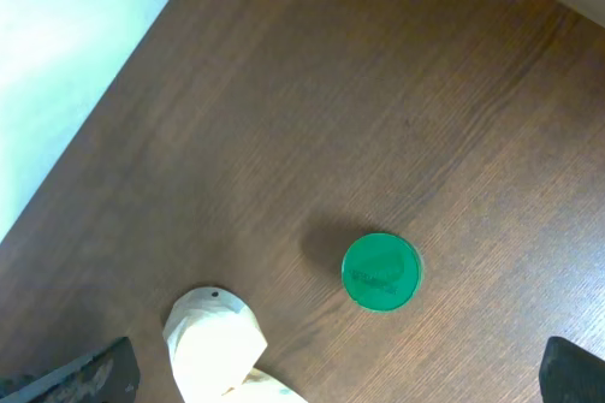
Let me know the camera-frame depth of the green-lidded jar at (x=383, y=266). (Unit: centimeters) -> 32.7 centimeters.
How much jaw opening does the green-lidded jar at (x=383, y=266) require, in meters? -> 0.068 meters.
